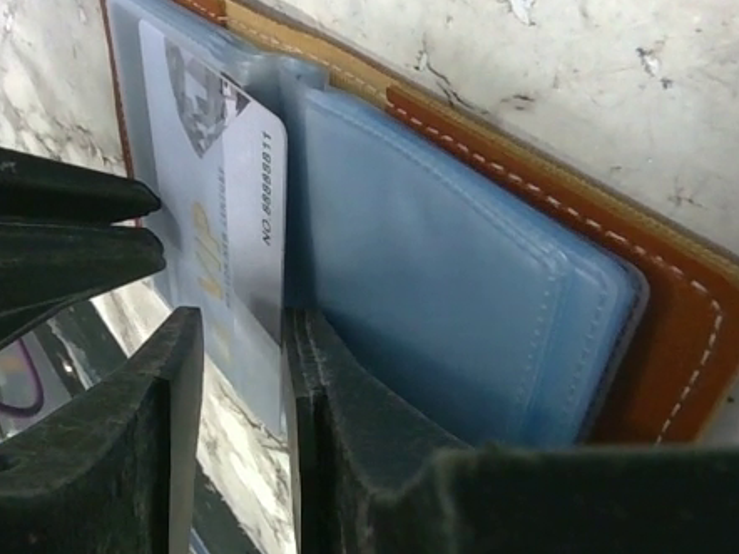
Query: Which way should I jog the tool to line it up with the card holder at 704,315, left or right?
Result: Right.
